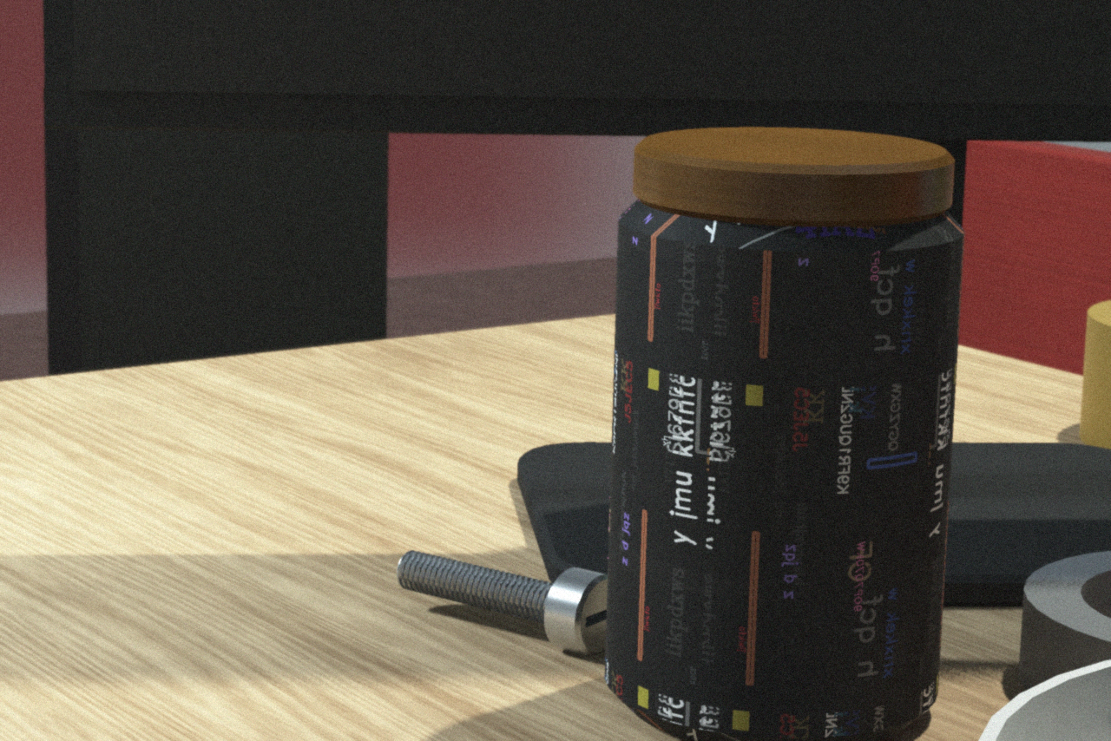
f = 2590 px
distance the jar at column 782, row 433 to the bolt at column 518, row 596	13.0 cm
estimated depth of the bolt at column 518, row 596	72.2 cm
range to pixel column 788, row 116	81.1 cm
depth to the jar at column 782, row 433	61.9 cm
pixel column 404, row 545 observed depth	81.7 cm
Euclidean distance pixel column 404, row 545 to pixel column 105, row 222	222.6 cm
